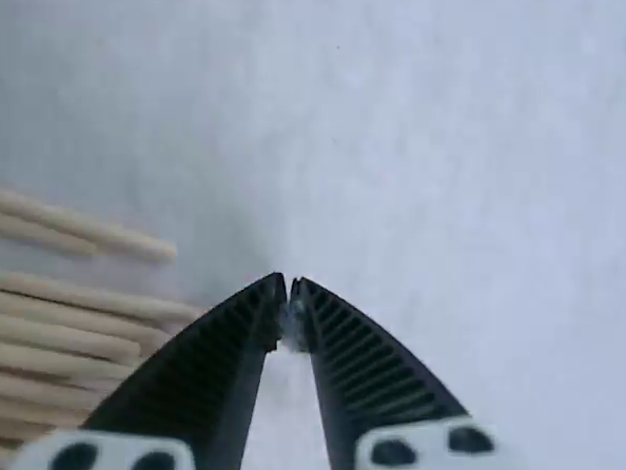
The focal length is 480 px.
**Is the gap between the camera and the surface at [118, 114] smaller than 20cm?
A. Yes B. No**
A.

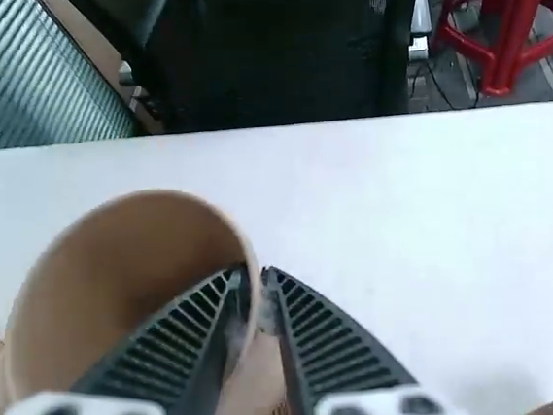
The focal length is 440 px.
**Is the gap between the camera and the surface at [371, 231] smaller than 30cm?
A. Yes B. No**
B.

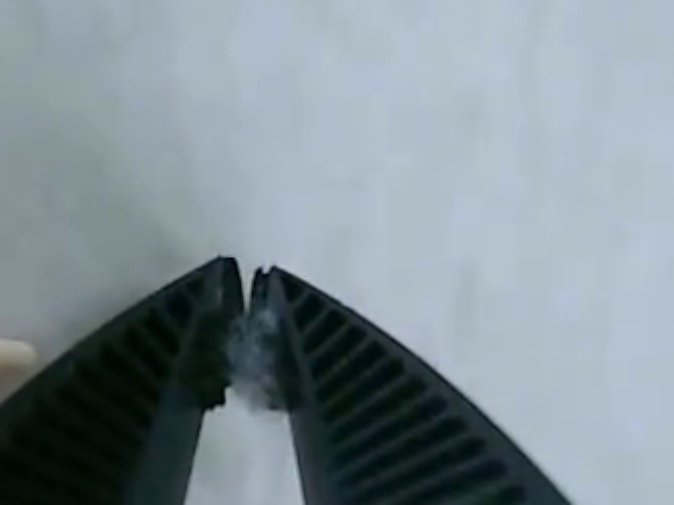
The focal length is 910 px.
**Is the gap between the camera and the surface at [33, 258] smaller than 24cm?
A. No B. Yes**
B.

